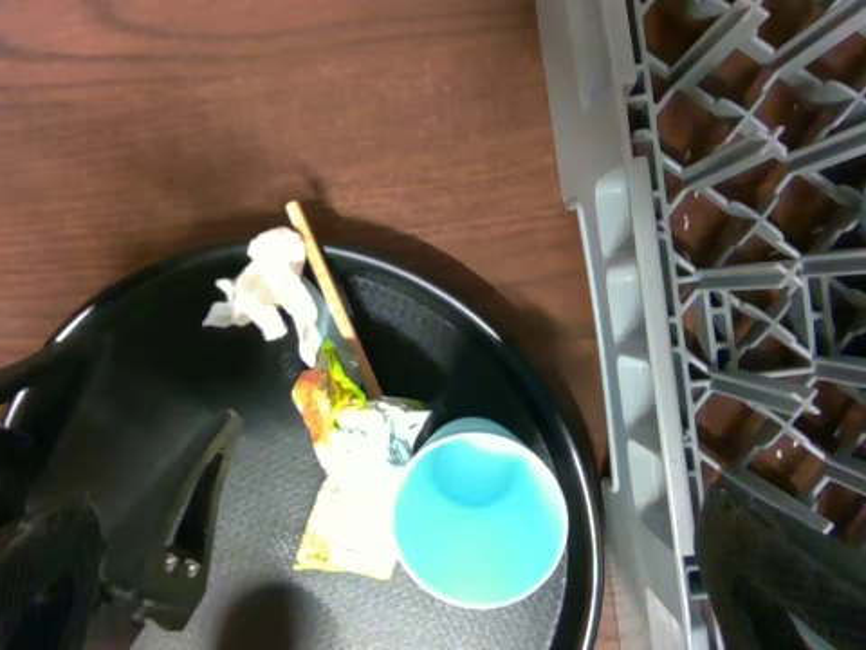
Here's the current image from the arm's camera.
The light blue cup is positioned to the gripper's right.
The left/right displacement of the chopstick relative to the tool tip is 0.058 m left.
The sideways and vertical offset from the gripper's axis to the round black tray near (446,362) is 0.025 m right and 0.088 m down.
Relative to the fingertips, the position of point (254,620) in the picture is lower.
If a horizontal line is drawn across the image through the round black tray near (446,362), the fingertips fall below it.
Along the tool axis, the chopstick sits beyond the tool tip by 0.235 m.
